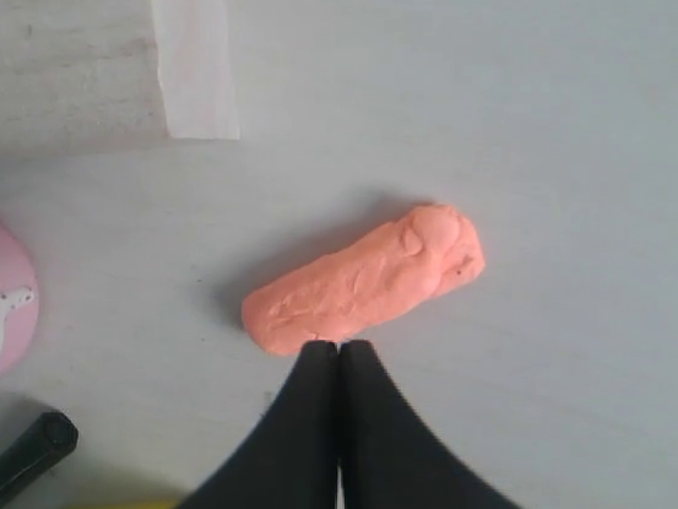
further back: the spot at (145, 32) or the spot at (468, 493):
the spot at (145, 32)
distance the spot at (250, 202) to the spot at (468, 493):
0.149 m
depth at the spot at (448, 180):
0.197 m
d(the spot at (448, 180), the spot at (145, 32)):
0.103 m
camera range to the spot at (622, 43):
0.184 m
3D distance between the spot at (622, 43) and the spot at (1, 417):
0.254 m
lens-to-spot at (1, 417) distance:
0.235 m
the spot at (250, 202) range from camera:
0.206 m
